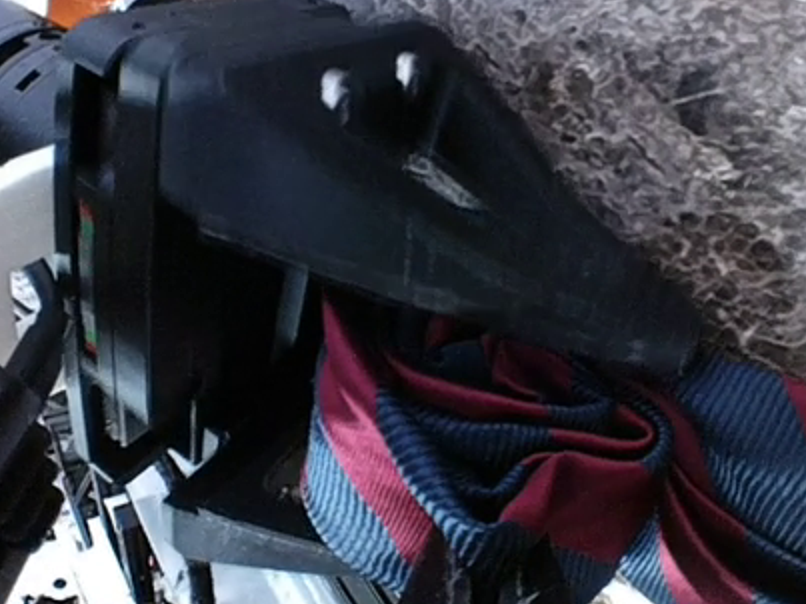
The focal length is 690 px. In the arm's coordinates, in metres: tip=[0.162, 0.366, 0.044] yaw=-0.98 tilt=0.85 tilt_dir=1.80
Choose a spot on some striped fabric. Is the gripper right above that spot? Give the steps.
Striped fabric: pixel (801, 533)
Going straight down, the gripper lands at: (628, 460)
Error right in the picture ≈ 0.037 m
Error up in the picture ≈ 0.003 m
Picture right, in the arm's axes = (cos(yaw), sin(yaw)) = (cos(-0.98), sin(-0.98)) = (0.557, -0.830)
Picture up, in the arm's axes = (-sin(yaw), cos(yaw)) = (0.830, 0.557)
Move = error right * picture right + error up * picture up = 0.037 * (0.557, -0.830) + 0.003 * (0.830, 0.557) = (0.023, -0.029) m
Target = tip + move = (0.162, 0.366) + (0.023, -0.029) = (0.185, 0.337) m
Distance to move = sqrt(0.023^2 + (-0.029)^2) = 0.037 m
Lined up (within 0.02 m)? 0.037 >= 0.02, so no
